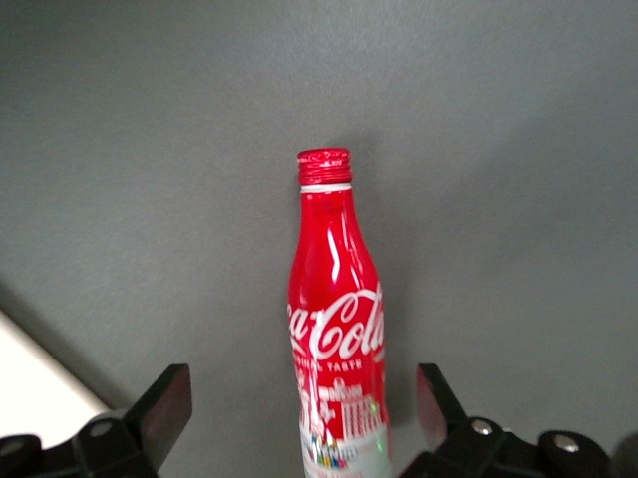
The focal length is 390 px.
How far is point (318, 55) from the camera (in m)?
0.215
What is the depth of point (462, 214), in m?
0.231
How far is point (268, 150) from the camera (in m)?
0.222
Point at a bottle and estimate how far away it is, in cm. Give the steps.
Pixel: (335, 304)
Edges: (288, 316), (382, 311)
Span in pixels = √((382 - 288)² + (316 - 311)²) = 94 px
Physical span ≈ 4.4 cm
Depth = focal length × physical span / span in pixels = 390 × 4.4 / 94 = 18.3 cm
